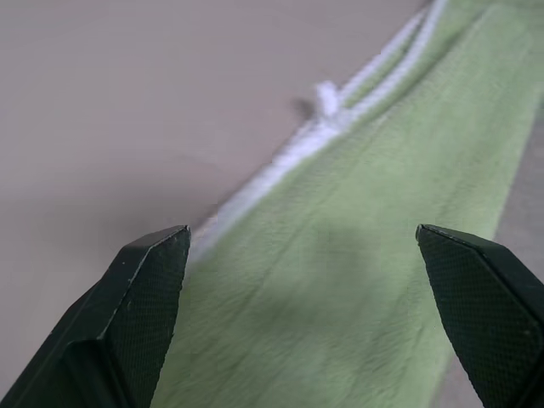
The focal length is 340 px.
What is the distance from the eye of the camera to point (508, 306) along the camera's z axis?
6.3 cm

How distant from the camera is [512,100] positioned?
0.22 meters

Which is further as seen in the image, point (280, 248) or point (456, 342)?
point (280, 248)

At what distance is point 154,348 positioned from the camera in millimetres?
74

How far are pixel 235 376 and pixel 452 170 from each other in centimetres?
15.2

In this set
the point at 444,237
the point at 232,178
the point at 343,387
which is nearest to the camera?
the point at 444,237

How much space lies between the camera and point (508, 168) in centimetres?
18.6

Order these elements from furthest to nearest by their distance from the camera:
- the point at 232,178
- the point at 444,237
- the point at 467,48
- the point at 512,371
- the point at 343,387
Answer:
the point at 467,48 → the point at 232,178 → the point at 343,387 → the point at 444,237 → the point at 512,371

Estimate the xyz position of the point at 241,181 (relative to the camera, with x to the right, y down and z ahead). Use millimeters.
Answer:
(-15, -12, 165)

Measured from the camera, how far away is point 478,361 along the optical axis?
0.238 ft

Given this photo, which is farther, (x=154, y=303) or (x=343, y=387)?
(x=343, y=387)

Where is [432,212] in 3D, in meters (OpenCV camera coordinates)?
(0.079, 0.004, 0.165)

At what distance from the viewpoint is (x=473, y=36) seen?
0.26 metres

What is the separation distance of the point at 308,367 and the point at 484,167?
0.484 feet

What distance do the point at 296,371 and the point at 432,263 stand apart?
0.06 metres

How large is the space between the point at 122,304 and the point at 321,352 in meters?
0.09

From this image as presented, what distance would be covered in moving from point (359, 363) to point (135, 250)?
9.4 cm

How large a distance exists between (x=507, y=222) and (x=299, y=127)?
0.386 feet

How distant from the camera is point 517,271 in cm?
6.7

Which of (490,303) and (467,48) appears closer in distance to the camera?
(490,303)

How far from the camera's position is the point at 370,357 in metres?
0.12

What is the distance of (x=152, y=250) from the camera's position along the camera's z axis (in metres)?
0.08

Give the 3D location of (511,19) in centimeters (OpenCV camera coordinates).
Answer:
(19.9, -15.5, 27.5)
